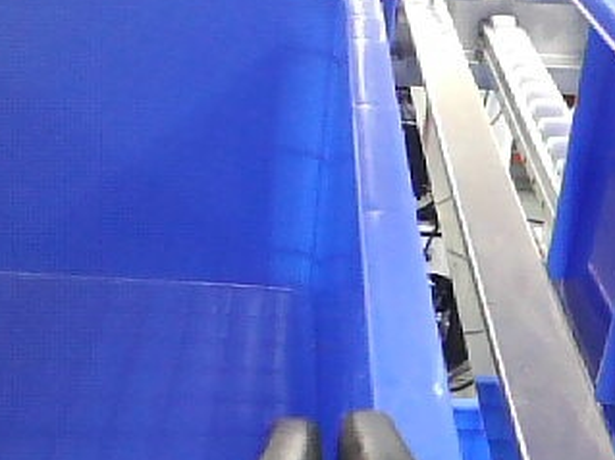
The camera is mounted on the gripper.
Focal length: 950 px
Input: How far does the spot at 81,332 lie from the point of view of this shot?
[A] 43.5 cm
[B] 74.5 cm
Output: [A]
Input: Compare the depth of the spot at 35,289 and the spot at 340,112; which is closer to the camera?
[A] the spot at 340,112
[B] the spot at 35,289
Output: [A]
Input: Which is nearer to the camera, would you say: the spot at 369,39 or the spot at 232,29?
[A] the spot at 369,39
[B] the spot at 232,29
Output: [A]
